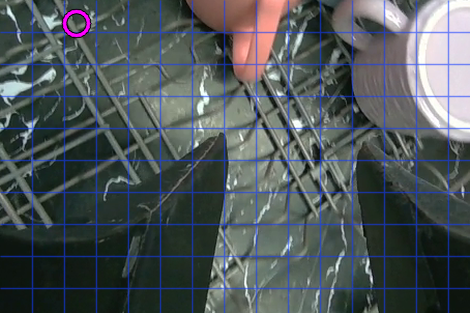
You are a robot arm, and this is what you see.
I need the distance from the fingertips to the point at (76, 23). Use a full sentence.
The point at (76, 23) is located 0.199 metres from the end effector's fingertips.

